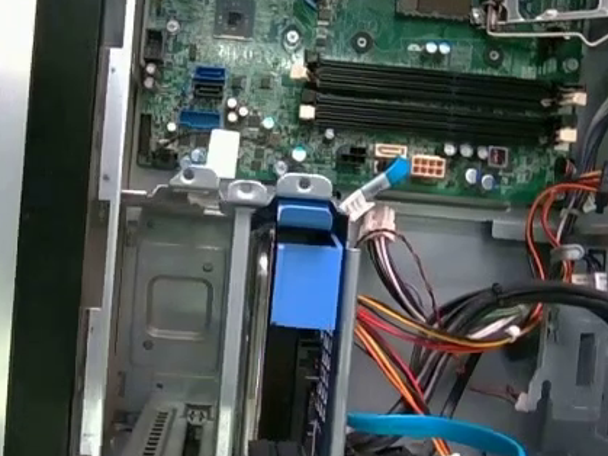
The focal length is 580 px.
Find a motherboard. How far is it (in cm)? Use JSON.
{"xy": [356, 29], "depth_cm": 32.6}
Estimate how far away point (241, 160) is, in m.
0.327
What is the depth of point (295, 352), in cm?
18.8
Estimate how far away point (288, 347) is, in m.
0.188
